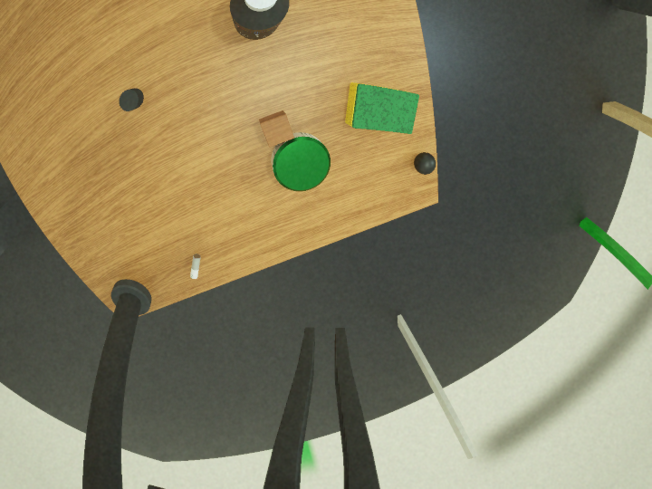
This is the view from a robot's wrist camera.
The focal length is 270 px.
What is the depth value of the ball at (425, 163) in millimetres?
Answer:
423 mm.
What is the depth value of the cap at (131, 99) in millimetres?
Answer:
257 mm.
What is the depth value of the bottle at (257, 16) in millimetres?
Answer:
190 mm.
What is the depth value of the can at (301, 162) in millimetres?
Answer:
371 mm.
What is the depth value of the battery at (195, 266) in millimetres?
Answer:
448 mm.
What is the depth value of the sponge at (380, 109) in millimetres?
Answer:
350 mm.
delta depth the surface at (141, 394) vs the surface at (40, 219) in millimetres?
Answer:
1498 mm.
